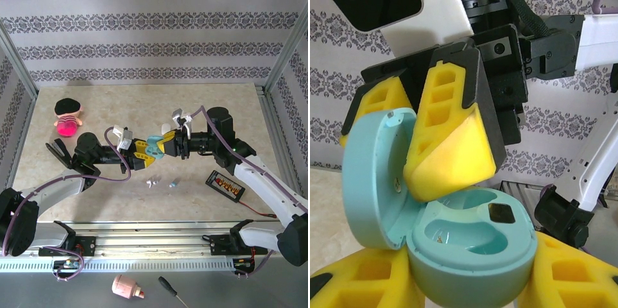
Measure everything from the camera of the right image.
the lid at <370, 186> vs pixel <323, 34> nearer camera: The lid at <370, 186>.
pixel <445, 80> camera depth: 0.117 metres.
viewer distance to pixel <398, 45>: 0.147 metres.
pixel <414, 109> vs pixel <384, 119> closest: Pixel <384, 119>.
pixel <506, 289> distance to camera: 0.066 metres.
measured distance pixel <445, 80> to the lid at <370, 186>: 0.072 metres.
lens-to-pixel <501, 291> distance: 0.065 metres.
